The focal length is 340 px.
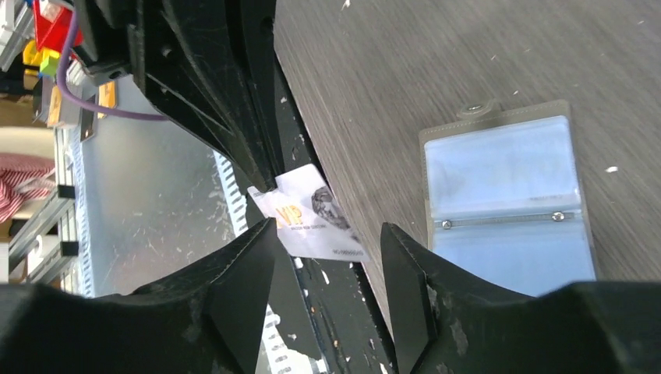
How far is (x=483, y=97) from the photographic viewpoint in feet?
0.852

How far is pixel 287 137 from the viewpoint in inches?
14.40

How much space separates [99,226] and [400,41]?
568mm

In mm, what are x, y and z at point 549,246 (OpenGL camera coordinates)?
(134, -36, -206)

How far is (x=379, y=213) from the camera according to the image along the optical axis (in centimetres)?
29.5

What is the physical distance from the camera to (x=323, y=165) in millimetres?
334

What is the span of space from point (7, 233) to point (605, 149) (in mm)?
1781

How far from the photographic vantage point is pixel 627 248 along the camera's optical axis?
202mm

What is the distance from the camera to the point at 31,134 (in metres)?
1.267

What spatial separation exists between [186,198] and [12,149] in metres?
1.304

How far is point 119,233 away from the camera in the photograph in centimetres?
53.2

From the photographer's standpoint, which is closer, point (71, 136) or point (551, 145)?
point (551, 145)

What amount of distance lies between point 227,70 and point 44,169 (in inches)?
59.89

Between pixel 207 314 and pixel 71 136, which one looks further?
pixel 71 136

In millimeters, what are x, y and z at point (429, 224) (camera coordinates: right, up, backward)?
(77, -29, -266)

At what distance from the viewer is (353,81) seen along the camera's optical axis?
1.079ft

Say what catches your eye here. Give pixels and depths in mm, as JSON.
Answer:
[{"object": "credit card", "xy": [311, 214], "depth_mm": 168}, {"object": "card holder", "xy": [506, 195], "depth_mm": 232}]

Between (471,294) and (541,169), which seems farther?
(541,169)
